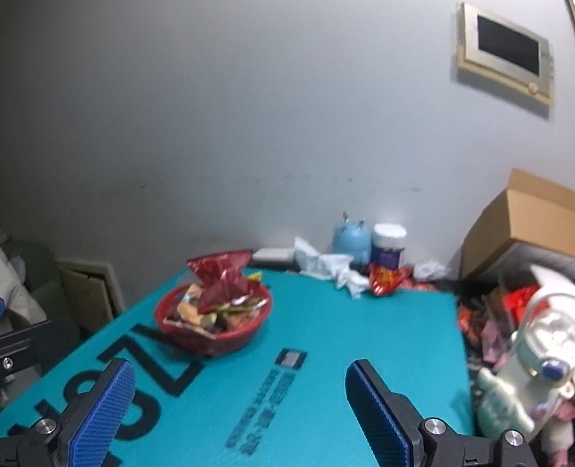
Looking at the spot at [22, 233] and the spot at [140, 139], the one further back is the spot at [22, 233].
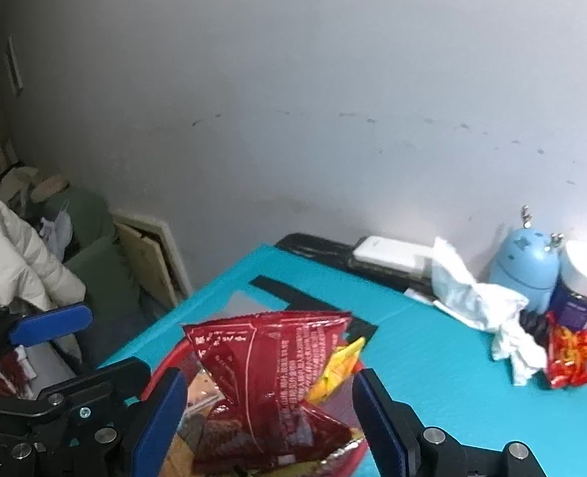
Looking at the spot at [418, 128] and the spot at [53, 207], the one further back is the spot at [53, 207].
